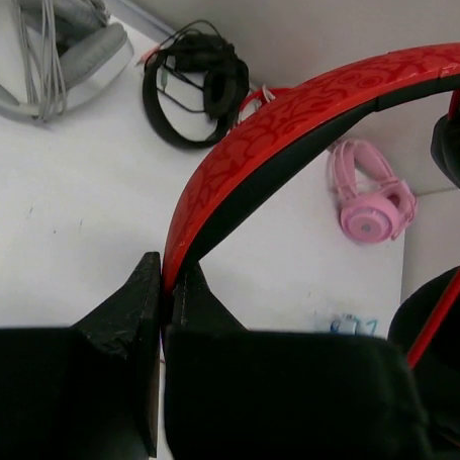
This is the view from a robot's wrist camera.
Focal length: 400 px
Q: Which one is deeper in the image, the earcup near (84, 58) or the headphones near (376, 216)?
A: The headphones.
Q: longest dimension the earcup near (84, 58)
A: Roughly 91 mm at its longest.
